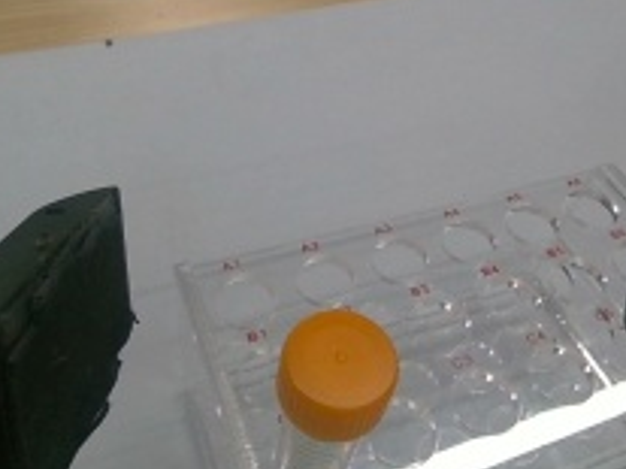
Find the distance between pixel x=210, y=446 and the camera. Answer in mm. 225 millimetres.
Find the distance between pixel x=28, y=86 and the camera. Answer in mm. 337 millimetres.
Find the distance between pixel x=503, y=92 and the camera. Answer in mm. 371 millimetres.
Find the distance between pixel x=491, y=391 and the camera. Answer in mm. 172 millimetres.
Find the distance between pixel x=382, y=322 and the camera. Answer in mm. 182 millimetres.
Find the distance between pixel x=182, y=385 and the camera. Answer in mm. 238 millimetres.
